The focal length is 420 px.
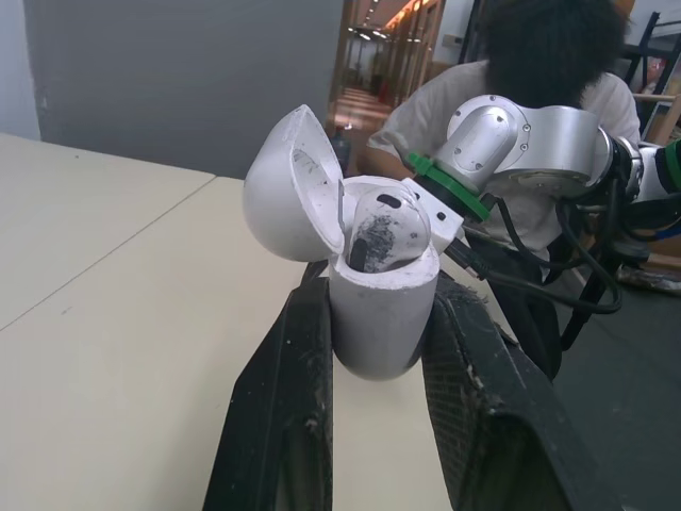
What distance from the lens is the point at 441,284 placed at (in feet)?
0.27

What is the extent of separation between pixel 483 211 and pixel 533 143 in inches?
2.20

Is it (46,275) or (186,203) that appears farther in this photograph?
(186,203)

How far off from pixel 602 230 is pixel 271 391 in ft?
1.16

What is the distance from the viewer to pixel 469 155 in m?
0.28

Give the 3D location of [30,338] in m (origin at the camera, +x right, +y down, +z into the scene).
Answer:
(-0.198, 0.055, 0.266)

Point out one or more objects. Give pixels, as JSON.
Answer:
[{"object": "person", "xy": [532, 64]}]

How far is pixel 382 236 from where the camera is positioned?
7.2 cm

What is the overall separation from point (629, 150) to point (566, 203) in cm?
5.7

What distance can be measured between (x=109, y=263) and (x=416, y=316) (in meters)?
0.35

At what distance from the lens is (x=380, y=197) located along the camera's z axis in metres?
0.07

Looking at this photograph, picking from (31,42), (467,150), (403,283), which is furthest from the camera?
(31,42)

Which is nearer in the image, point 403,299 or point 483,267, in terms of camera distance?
point 403,299

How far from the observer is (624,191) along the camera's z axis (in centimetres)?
31.5

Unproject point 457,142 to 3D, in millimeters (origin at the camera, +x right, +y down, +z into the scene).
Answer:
(81, -76, 289)

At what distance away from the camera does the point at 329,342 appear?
68 millimetres

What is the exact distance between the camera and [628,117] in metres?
0.87

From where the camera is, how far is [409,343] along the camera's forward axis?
0.08m
